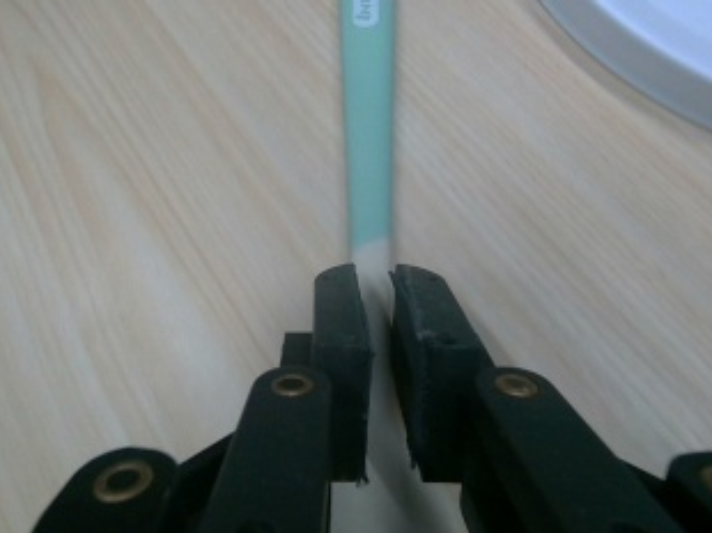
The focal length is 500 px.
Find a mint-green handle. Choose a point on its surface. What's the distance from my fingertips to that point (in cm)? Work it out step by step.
Where the fingertips would meet: pixel (371, 313), depth ≈ 11.2 cm
Mint-green handle: pixel (368, 155), depth ≈ 12.7 cm
Ahead = object depth - fingertip depth = 12.7 - 11.2 = 1.5 cm
Right of the fingertips ≈ 0.1 cm
Down from the fingertips ≈ -3.9 cm
Total distance = √(ahead² + right² + down²) = √(1.5² + 0.1² + (-3.9)²) = 4.2 cm
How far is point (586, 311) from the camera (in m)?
0.112
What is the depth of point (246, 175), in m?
0.131
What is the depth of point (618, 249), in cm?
11.6
